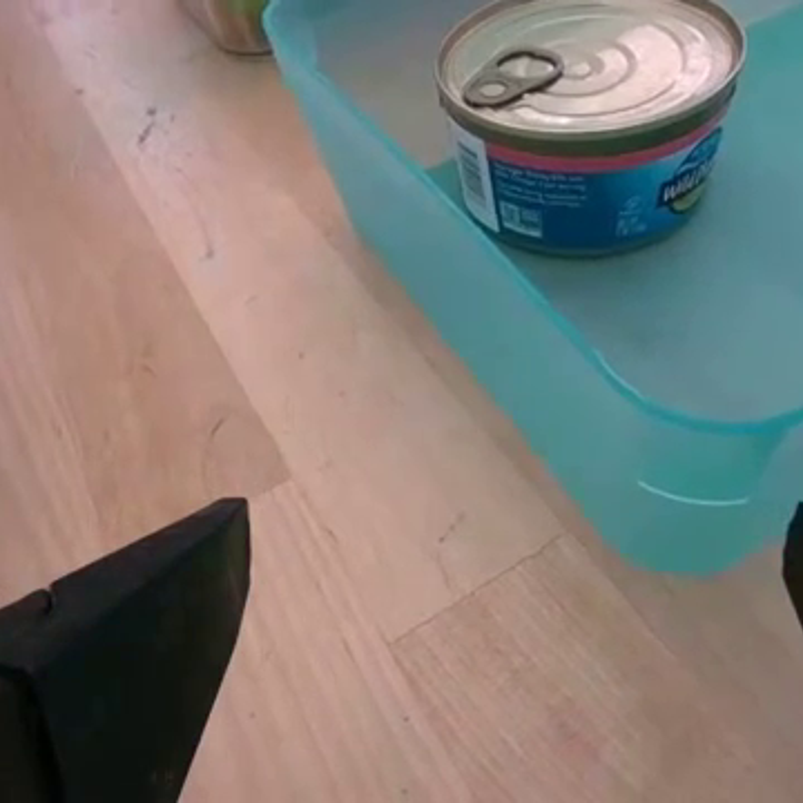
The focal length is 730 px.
How far forward must the end effector still travel before its fingertips draw level with the teal tray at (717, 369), in centimetres? Return JSON.
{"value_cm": 8.1}
In your own frame, how far and which ways do you need to move to touch the tin can at (583, 81), in centimetres? Return JSON. Use signs: + is left and up and forward.
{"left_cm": -2.6, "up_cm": 7.0, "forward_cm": 12.1}
In the gripper's frame, what is the left/right and up/down move toward the teal tray, in centimetres? Return JSON. Count left and up as positive.
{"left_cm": -5.8, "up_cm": 0.0}
